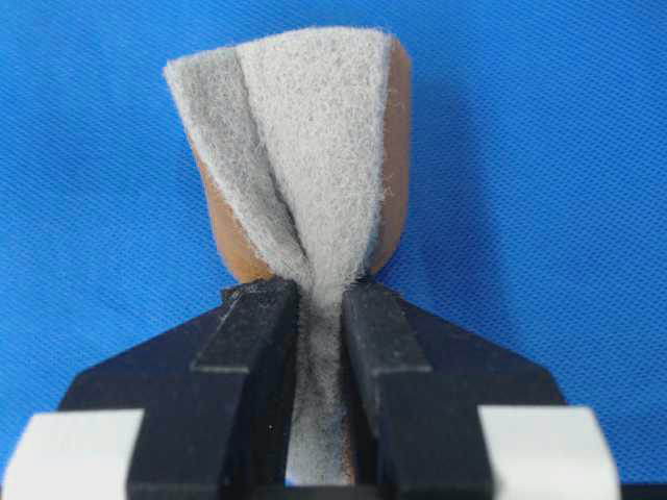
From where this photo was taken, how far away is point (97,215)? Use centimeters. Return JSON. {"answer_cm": 18.5}
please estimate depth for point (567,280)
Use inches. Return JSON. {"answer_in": 7.1}
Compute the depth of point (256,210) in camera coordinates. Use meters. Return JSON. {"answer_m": 0.151}
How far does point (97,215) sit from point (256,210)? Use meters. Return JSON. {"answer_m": 0.059}
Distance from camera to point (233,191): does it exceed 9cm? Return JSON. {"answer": true}
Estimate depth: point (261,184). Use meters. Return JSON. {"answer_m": 0.153}
